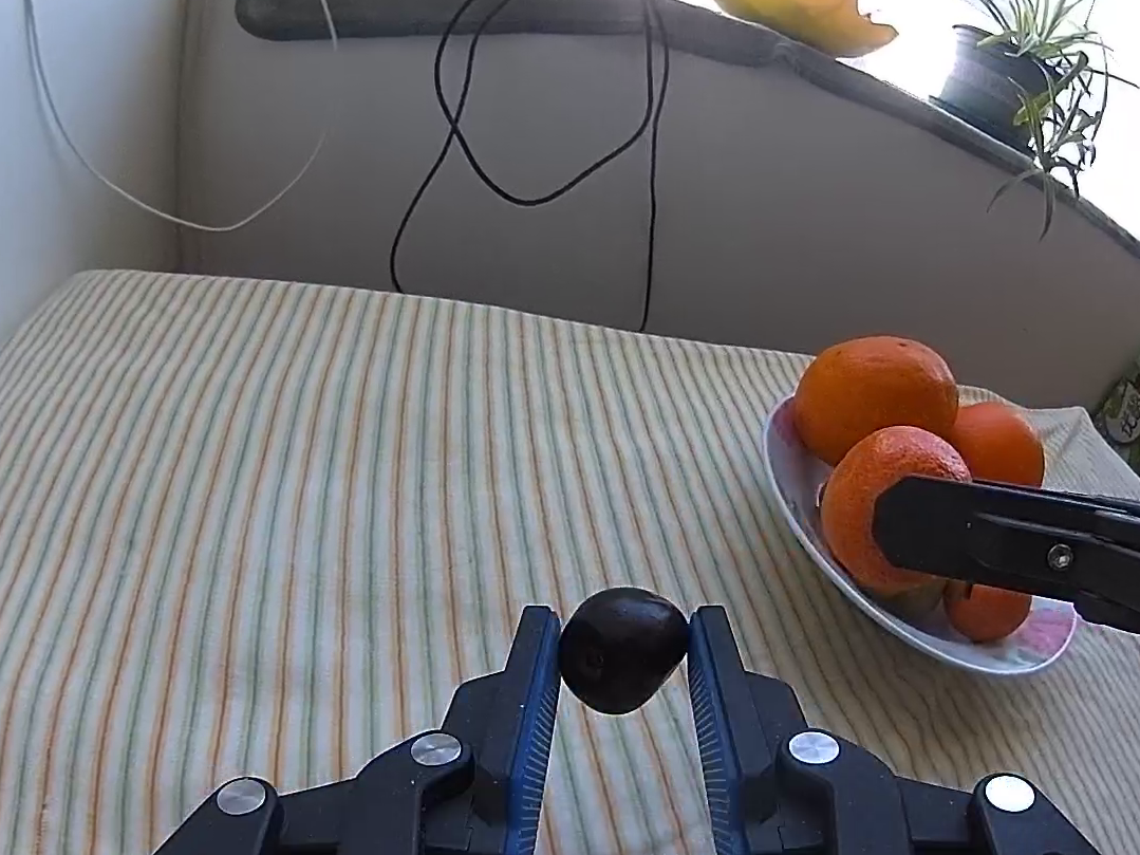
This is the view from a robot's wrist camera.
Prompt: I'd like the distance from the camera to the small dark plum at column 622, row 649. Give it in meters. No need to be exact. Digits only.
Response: 0.11

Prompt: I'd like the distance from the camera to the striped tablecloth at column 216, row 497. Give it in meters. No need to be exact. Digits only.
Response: 0.20

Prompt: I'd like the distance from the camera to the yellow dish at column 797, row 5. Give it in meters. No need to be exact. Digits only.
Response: 0.41

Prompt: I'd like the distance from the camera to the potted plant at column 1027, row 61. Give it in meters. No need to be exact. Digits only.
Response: 0.44

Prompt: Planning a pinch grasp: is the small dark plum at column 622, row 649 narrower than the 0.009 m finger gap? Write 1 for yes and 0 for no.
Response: 0

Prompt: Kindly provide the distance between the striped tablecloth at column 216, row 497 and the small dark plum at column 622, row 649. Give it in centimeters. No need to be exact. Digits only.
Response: 17

